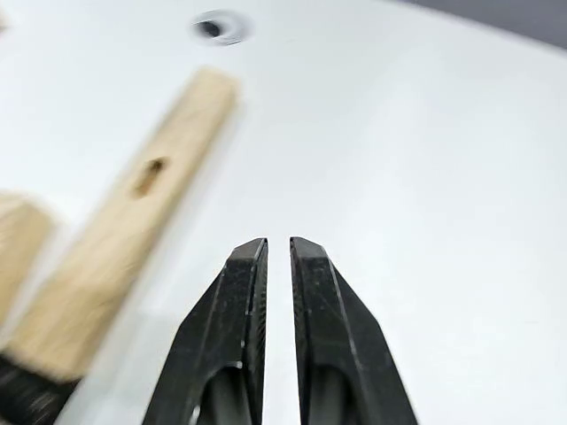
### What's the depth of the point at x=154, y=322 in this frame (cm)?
15.2 cm.

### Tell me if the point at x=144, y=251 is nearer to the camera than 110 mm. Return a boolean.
False

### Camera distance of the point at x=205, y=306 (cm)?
6.4 cm.

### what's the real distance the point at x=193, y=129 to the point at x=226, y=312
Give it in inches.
6.2 in.

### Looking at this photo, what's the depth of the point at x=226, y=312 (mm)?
62 mm.

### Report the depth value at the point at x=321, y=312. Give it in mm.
62 mm.

